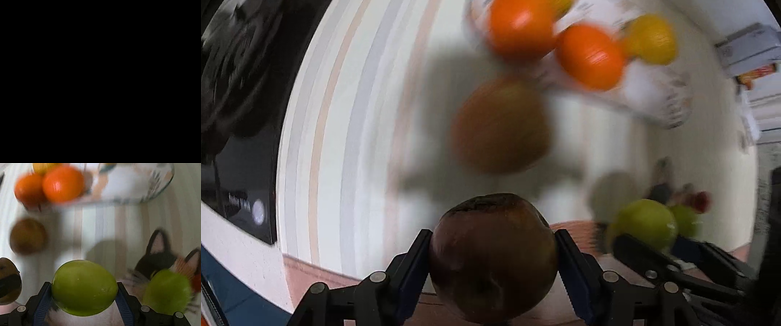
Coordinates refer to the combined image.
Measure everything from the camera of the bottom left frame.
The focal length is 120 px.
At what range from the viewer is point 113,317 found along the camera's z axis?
0.512 feet

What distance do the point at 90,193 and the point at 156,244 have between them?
12.0 centimetres

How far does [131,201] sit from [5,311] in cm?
37.2

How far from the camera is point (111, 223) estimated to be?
174 mm

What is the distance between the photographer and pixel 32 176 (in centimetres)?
16.4

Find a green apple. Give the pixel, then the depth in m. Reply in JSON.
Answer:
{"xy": [83, 291], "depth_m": 0.089}

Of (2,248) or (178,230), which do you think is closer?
(178,230)

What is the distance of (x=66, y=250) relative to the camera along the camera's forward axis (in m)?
0.19

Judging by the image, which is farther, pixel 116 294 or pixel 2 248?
pixel 2 248

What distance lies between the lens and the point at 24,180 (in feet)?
0.52

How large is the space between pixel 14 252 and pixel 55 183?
0.397 feet

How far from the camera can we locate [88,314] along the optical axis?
3.77 inches

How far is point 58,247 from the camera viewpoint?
192 mm

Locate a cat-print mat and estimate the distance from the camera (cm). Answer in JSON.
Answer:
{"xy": [158, 246], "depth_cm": 15.4}

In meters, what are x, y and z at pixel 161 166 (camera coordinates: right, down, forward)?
(0.097, -0.117, 0.143)

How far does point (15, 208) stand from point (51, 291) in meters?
0.25

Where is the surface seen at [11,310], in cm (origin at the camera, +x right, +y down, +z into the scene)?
(-21.2, 16.1, 21.1)

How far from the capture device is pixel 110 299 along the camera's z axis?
0.10 metres

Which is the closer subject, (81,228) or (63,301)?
(63,301)

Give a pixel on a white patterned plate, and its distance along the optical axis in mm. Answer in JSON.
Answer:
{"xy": [154, 175], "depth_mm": 152}
